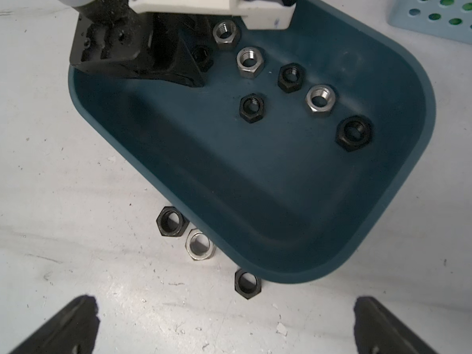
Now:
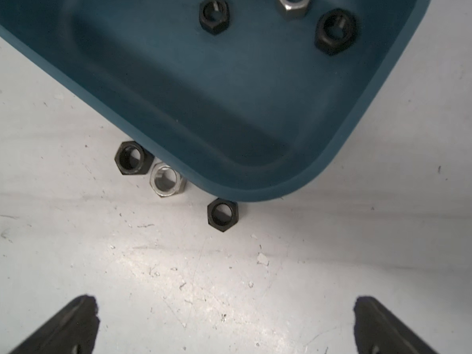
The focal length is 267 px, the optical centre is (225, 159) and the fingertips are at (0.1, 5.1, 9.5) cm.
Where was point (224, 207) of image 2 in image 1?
[249, 275]
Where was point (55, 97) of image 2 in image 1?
[108, 159]
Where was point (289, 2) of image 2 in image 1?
[315, 106]
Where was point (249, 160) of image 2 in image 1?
[274, 235]
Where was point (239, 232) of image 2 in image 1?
[261, 300]
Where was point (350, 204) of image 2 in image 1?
[364, 286]
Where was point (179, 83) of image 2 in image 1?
[217, 160]
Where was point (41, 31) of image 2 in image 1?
[105, 106]
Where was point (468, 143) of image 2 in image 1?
[470, 241]
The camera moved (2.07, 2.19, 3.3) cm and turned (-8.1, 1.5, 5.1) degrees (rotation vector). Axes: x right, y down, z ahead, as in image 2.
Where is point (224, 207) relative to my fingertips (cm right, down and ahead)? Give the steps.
Same point in image 1: (249, 275)
Lens distortion: small
Without the rotation = (249, 275) rotated by (8.1, -1.5, -5.1) degrees = (249, 230)
Parallax in x = 249 - 224 = 25 px
Pixels from centre = 249 - 225 = 24 px
Depth = (focal length * move right - pixels from centre * move ahead) / parallax = (267 * 2.07 - 24 * 3.3) / 25 = (552.69 - 79.2) / 25 = 473.49 / 25 = 18.9 cm
Right of the camera ~ -0.1 cm
Down from the camera ~ 3.1 cm
From the fingertips = (right, down, depth) - fingertips = (-0.1, 3.1, 18.9) - (0.1, 5.1, 9.5) = (-0.2, -2.0, 9.4) cm
Would closing now pinch that exact spot? no
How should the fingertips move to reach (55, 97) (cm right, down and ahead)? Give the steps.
Same point in image 1: (108, 159)
Lens distortion: small
Without the rotation = (108, 159) rotated by (8.1, -1.5, -5.1) degrees = (97, 132)
Parallax in x = 97 - 55 = 42 px
Pixels from centre = 97 - 225 = -128 px
Depth = (focal length * move right - pixels from centre * move ahead) / parallax = (267 * 2.07 - (-128) * 3.3) / 42 = (552.69 - (-422.4)) / 42 = 975.09 / 42 = 23.2 cm
Right of the camera ~ -14.8 cm
Down from the camera ~ -5.1 cm
From the fingertips = (right, down, depth) - fingertips = (-14.8, -5.1, 23.2) - (0.1, 5.1, 9.5) = (-14.9, -10.2, 13.7) cm
Would closing now pinch that exact spot? no
